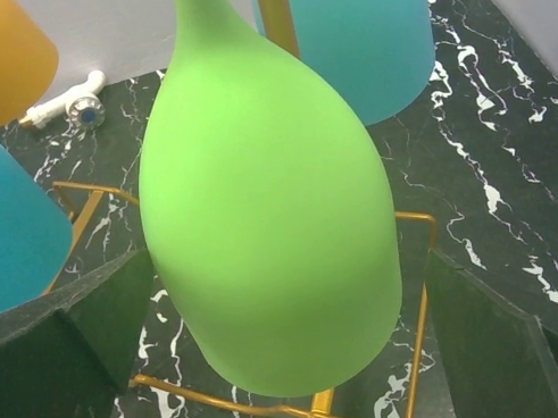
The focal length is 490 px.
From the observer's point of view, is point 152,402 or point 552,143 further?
point 552,143

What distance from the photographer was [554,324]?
0.255 ft

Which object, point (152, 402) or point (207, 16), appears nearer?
point (207, 16)

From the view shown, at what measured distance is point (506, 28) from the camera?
19.99 inches

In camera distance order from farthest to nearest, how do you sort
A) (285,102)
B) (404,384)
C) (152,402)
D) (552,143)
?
(552,143), (152,402), (404,384), (285,102)

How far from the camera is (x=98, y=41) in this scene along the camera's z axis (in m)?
0.562

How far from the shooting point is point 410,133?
45.5 centimetres

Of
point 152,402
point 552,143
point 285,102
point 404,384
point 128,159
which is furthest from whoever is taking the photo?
point 128,159

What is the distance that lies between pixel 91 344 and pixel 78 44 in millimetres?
542

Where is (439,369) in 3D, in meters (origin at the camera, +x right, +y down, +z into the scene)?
(0.109, 0.109, 0.333)

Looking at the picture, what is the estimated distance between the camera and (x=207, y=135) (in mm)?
101

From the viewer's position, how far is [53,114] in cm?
57.3

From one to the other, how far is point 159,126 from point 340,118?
4.0 centimetres

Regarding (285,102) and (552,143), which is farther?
(552,143)

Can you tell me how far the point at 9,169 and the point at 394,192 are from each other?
1.002 feet

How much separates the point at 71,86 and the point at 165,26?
14.2 cm

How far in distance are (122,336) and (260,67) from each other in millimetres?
70

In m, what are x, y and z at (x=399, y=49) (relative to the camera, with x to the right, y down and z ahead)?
(0.053, -0.071, 0.214)

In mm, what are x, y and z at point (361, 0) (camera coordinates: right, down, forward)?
(33, -84, 194)

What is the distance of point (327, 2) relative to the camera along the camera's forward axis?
0.191m

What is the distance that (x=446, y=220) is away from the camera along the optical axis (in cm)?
39.6

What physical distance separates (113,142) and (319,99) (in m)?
0.475

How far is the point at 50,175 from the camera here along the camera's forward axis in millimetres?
531
